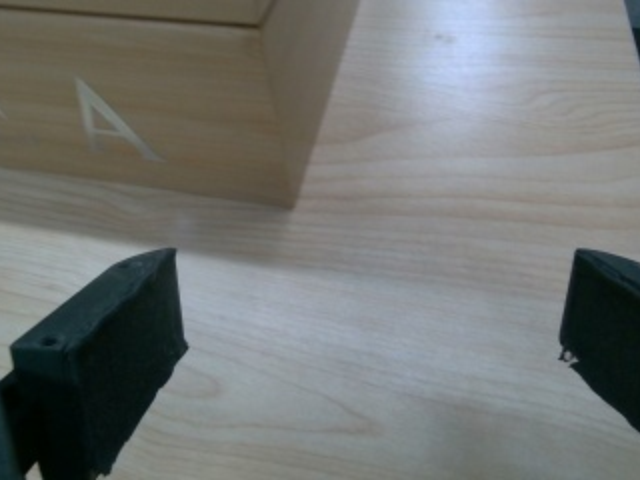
Between the spot at pixel 261,395 and the spot at pixel 531,199, the one that comes first in depth is the spot at pixel 261,395.
Of the spot at pixel 177,67 and the spot at pixel 381,273, the camera is closer to the spot at pixel 177,67.
The box @ 121,103 lies at roughly 14.5 centimetres from the camera.
The spot at pixel 89,191 is at a depth of 18.6 centimetres.
The range from the camera to the spot at pixel 229,183 is 16.9 centimetres.
Relative to the camera, the spot at pixel 17,289 sits at a depth of 16.3 centimetres.
